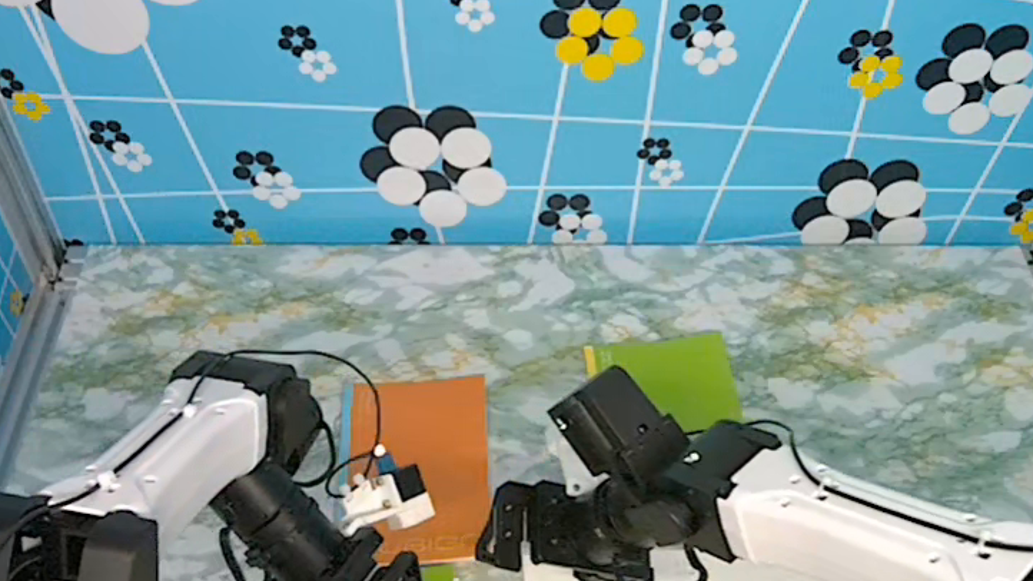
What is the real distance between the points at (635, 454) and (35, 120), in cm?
78.4
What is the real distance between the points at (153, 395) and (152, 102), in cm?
30.5
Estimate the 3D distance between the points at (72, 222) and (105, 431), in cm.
30.1
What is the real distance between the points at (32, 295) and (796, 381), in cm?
88.8
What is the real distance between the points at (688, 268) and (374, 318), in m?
0.37
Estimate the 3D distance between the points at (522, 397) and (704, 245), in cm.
31.9
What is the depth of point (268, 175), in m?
1.19
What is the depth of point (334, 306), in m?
1.18
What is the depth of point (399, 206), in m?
1.23
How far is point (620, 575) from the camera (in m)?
0.78
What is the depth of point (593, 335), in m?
1.16
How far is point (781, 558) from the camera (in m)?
0.65
